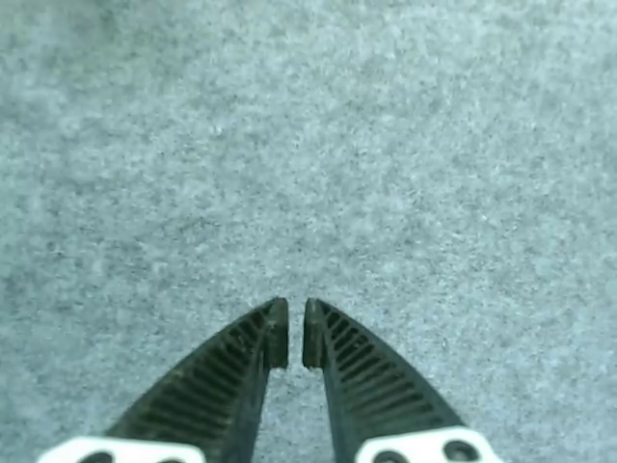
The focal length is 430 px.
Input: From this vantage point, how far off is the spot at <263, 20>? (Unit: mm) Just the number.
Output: 161
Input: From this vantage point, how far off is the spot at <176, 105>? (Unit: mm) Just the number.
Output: 155
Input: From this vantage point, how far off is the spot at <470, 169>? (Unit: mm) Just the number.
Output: 171
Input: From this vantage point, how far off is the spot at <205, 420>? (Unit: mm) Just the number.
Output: 81
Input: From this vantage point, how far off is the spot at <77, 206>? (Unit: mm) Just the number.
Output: 148
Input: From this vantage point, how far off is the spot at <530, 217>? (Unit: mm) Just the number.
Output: 174
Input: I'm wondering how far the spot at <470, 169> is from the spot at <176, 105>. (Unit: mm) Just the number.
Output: 113
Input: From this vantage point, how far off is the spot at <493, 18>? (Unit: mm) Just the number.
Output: 175
